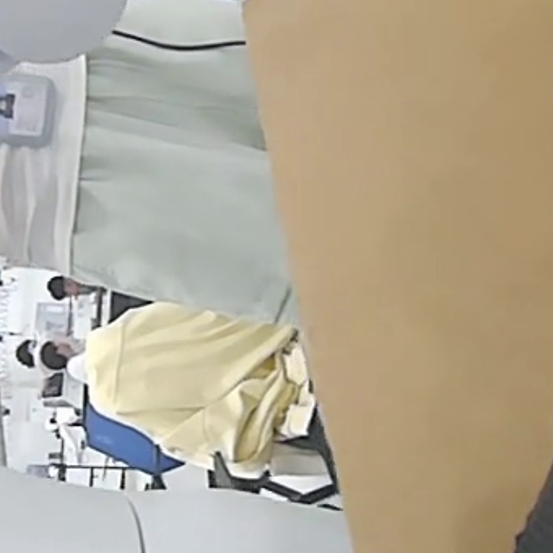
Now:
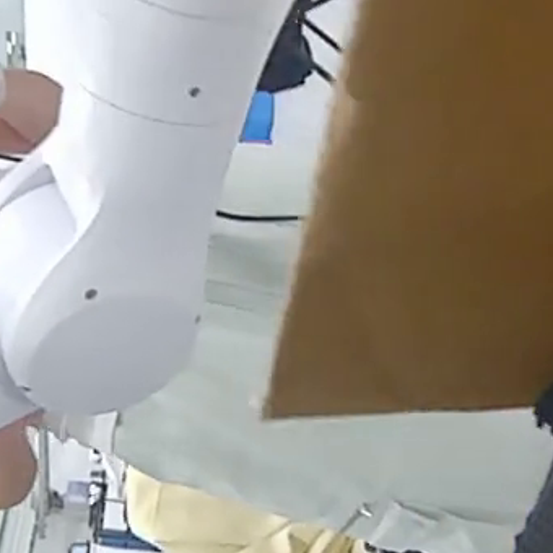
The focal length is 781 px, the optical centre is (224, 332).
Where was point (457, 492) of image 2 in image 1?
hidden
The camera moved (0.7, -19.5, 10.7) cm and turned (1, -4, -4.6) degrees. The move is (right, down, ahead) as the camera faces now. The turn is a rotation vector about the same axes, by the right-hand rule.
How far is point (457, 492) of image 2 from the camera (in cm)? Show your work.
Match in image 1: hidden, so can't triangulate
Depth ≈ 70.3 cm
